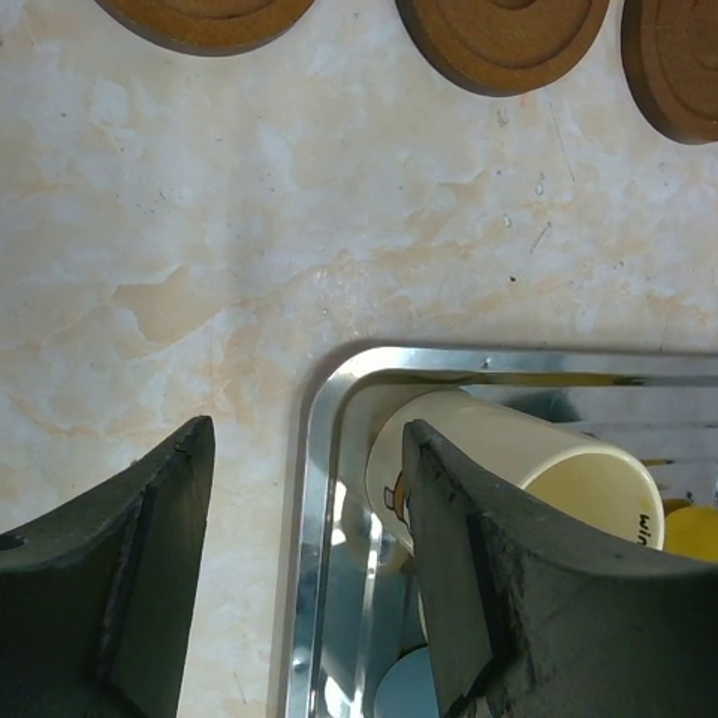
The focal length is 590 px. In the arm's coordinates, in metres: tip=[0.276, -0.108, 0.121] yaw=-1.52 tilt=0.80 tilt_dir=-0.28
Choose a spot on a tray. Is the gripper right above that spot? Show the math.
Tray: at (694, 415)
Spot straight below the gripper: (232, 375)
Gap right in the picture ~ 0.278 m
Gap up in the picture ~ -0.040 m
Picture right, in the arm's axes = (cos(yaw), sin(yaw)) = (cos(-1.52), sin(-1.52)) = (0.051, -0.999)
Picture up, in the arm's axes = (-sin(yaw), cos(yaw)) = (0.999, 0.051)
Move = gap right * picture right + gap up * picture up = 0.278 * (0.051, -0.999) + (-0.040) * (0.999, 0.051) = (-0.026, -0.280) m
New position = tip + move = (0.276, -0.108) + (-0.026, -0.280) = (0.250, -0.388) m
Distance to move = sqrt((-0.026)**2 + (-0.280)**2) = 0.281 m
Lined up (within 0.02 m)? 0.281 >= 0.02, so no
